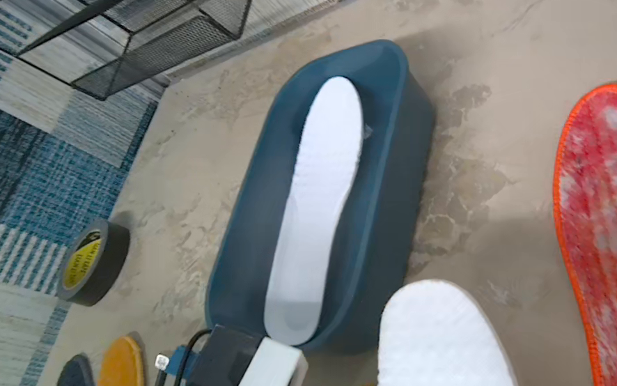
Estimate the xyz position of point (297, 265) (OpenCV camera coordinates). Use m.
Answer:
(-0.004, 0.058, 0.431)

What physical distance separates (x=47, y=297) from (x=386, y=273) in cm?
66.0

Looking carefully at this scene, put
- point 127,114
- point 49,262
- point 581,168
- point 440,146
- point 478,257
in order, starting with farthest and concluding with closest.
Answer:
point 127,114, point 49,262, point 440,146, point 478,257, point 581,168

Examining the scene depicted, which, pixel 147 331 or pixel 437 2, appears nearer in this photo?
pixel 437 2

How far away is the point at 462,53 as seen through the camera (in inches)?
16.27

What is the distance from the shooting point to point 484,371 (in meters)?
0.19

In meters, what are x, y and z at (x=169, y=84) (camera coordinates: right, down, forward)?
(-0.242, -0.190, 0.953)

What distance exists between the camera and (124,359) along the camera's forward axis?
1.930 ft

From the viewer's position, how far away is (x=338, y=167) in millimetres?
440

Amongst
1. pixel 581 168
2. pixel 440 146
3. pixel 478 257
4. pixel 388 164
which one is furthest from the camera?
pixel 440 146

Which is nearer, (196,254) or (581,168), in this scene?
(581,168)

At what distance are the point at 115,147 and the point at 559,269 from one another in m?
0.81

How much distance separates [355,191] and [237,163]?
224 millimetres

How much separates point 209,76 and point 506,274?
0.61 metres

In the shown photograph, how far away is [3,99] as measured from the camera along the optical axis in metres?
0.82

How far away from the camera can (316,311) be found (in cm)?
40.4

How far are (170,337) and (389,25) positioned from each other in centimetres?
39.3

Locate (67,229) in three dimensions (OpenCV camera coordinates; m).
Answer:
(-0.360, 0.051, 0.859)

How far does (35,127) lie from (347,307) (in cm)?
69.7

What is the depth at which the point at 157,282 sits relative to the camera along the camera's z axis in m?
0.63

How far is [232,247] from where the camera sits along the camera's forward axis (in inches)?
17.22

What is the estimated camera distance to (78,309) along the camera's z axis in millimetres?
747
